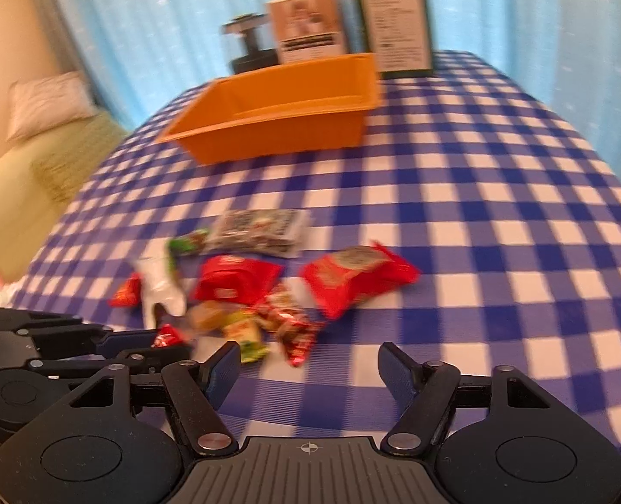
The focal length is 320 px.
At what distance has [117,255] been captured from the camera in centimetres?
32.4

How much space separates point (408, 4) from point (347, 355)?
0.540m

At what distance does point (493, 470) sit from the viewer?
0.042 m

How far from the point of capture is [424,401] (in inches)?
2.71

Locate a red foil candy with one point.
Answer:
(294, 334)

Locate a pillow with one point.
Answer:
(46,100)

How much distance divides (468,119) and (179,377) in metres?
0.430

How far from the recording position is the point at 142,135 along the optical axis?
596 mm

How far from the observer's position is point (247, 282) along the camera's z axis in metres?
0.229

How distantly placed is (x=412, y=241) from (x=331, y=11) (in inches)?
20.40

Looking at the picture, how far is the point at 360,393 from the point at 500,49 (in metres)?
0.915

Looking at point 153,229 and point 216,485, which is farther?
point 153,229

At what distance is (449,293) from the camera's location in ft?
0.676

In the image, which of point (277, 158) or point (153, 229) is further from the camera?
point (277, 158)

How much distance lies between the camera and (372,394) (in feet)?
0.562

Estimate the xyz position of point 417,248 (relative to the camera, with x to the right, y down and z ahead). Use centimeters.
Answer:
(8.2, -0.3, 24.0)

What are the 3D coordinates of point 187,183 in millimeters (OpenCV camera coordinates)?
(-159, -89, 392)

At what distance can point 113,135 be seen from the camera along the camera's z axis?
116.7cm

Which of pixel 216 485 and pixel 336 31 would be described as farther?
pixel 336 31
